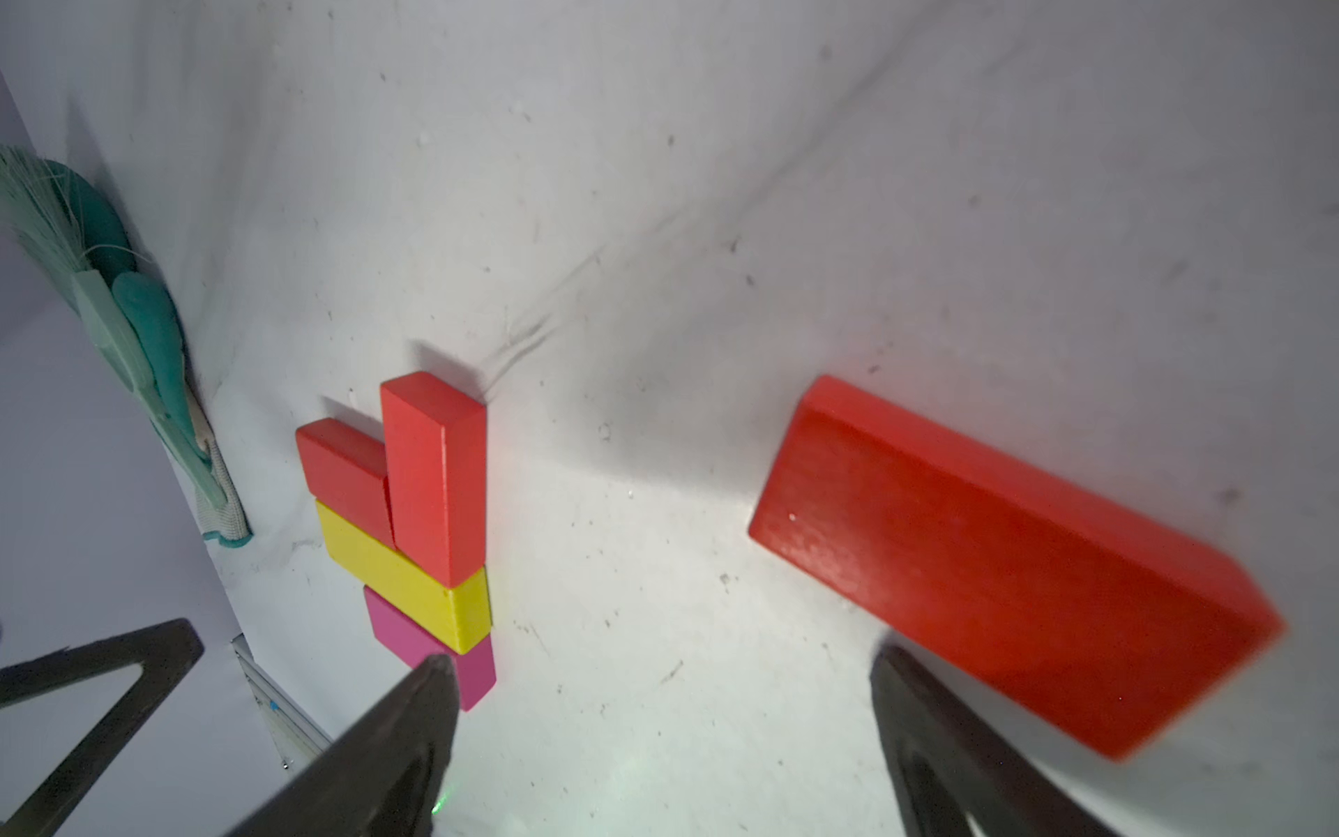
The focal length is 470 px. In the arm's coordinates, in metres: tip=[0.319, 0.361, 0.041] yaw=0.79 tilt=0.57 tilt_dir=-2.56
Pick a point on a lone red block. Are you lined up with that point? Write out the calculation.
Lone red block: pixel (1016, 573)
Where the gripper would land: (717, 601)
Gap right in the image ~ 0.050 m
Gap up in the image ~ 0.039 m
Image right, in the arm's axes = (cos(yaw), sin(yaw)) = (cos(0.79), sin(0.79)) = (0.704, 0.710)
Image up, in the arm's axes = (-sin(yaw), cos(yaw)) = (-0.710, 0.704)
Move = gap right * image right + gap up * image up = 0.050 * (0.704, 0.710) + 0.039 * (-0.710, 0.704) = (0.008, 0.063) m
Goal = tip + move = (0.319, 0.361) + (0.008, 0.063) = (0.327, 0.424) m
Distance to move = sqrt(0.008**2 + 0.063**2) = 0.064 m
Lined up (within 0.02 m)? 0.064 >= 0.02, so no
